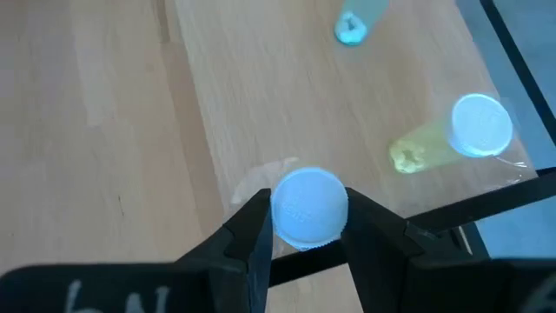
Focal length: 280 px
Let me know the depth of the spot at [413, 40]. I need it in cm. 19.3 cm.
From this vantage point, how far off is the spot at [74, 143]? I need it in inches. 11.9 in.
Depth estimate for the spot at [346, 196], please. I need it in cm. 9.5 cm.
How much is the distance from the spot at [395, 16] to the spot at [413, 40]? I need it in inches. 0.8 in.
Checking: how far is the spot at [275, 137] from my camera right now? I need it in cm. 16.9 cm.
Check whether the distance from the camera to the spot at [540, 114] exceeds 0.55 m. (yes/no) Yes.
